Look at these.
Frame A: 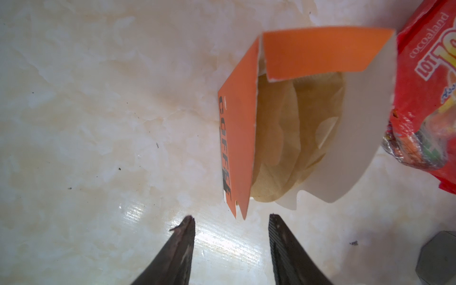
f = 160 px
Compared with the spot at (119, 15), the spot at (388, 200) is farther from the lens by 0.07 m.
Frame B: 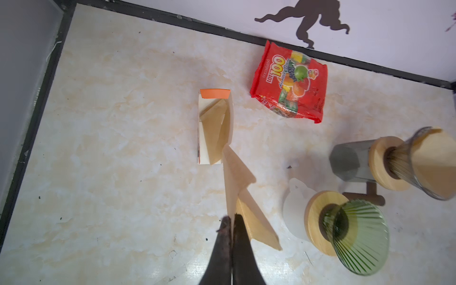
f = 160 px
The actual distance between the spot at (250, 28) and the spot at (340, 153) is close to 0.38 m.
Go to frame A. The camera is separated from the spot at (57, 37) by 0.14 m.
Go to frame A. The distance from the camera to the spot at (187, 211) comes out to 0.17 m.
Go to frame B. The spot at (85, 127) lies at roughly 0.33 m from the camera.
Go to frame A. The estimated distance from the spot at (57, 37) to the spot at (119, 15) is 0.06 m.
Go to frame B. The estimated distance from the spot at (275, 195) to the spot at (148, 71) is 0.39 m.
